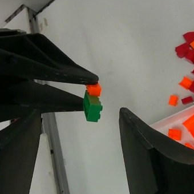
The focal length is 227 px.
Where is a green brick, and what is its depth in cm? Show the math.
Position in the image: (92, 107)
Opposite edges: (92, 96), (92, 121)
Size in pixels = 121 - 96 = 25 px
True size ≈ 2.2 cm
Distance = focal length × true size / size in pixels = 227 × 2.2 / 25 = 20.0 cm
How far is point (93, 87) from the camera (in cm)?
20.4
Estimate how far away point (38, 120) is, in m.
0.14
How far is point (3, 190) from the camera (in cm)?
8.3
